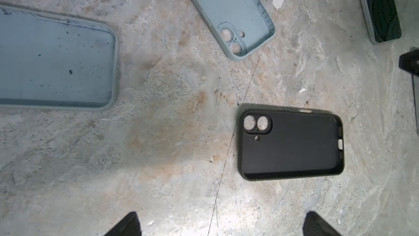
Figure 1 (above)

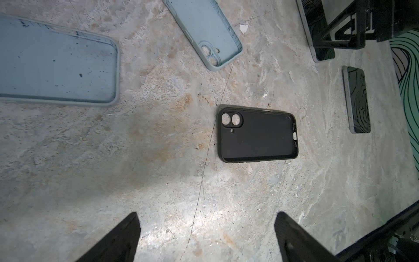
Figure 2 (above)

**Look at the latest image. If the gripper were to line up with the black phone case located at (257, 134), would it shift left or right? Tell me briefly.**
My answer: right.

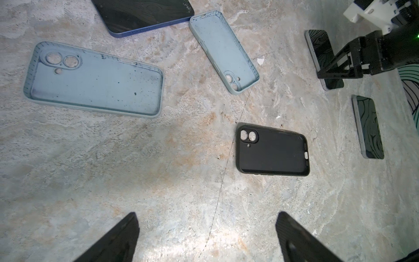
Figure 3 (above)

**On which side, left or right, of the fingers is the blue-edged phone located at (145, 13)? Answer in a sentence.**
That's left.

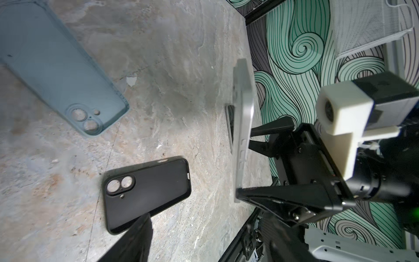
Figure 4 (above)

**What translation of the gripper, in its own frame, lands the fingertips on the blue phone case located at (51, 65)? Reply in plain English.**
18.2 cm to the left, 7.8 cm up and 13.2 cm forward, gripper frame.

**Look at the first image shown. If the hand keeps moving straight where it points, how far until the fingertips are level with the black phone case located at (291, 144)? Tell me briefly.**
Roughly 12.5 cm ahead of the tips.

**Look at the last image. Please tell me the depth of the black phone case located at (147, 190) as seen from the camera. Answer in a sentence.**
The depth is 24.4 cm.

